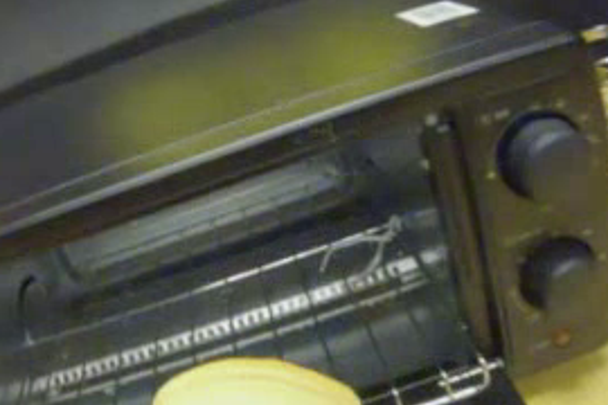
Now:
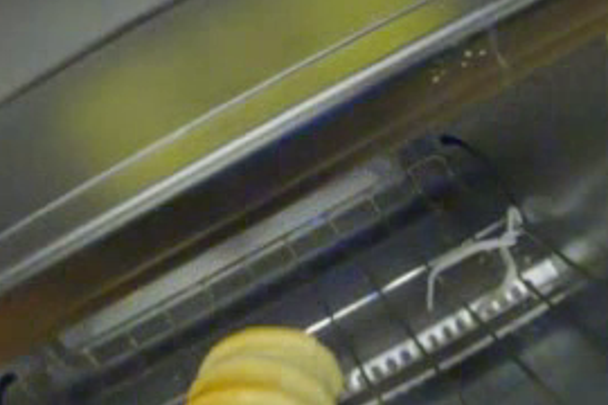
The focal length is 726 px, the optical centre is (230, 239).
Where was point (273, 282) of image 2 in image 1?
[232, 243]
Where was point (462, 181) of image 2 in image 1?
[375, 194]
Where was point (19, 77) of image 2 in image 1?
[69, 53]
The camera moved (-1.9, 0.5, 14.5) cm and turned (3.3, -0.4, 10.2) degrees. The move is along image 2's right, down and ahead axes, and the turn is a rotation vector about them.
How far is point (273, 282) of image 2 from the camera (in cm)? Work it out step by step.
Same point in image 1: (232, 243)
Lens distortion: too large to triangulate
Depth by eye ≈ 34.4 cm
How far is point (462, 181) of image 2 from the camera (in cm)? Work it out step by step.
Same point in image 1: (375, 194)
Lens distortion: too large to triangulate
Depth by eye ≈ 32.8 cm
